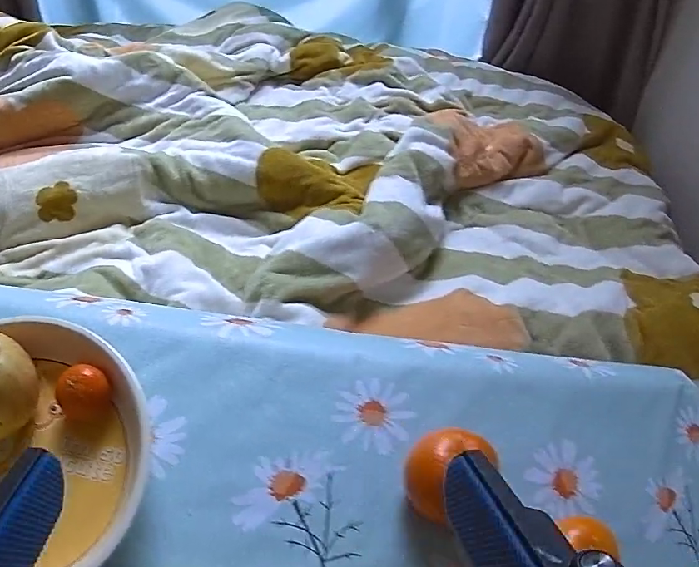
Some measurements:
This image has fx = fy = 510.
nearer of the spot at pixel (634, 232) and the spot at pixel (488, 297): spot at pixel (488, 297)
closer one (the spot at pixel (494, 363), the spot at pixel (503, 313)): spot at pixel (494, 363)
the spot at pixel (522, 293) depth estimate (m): 0.640
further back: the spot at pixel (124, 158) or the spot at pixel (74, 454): spot at pixel (124, 158)
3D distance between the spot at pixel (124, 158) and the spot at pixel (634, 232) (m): 0.816
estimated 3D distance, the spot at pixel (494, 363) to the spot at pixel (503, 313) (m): 0.238
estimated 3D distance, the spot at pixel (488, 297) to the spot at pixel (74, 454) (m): 0.505
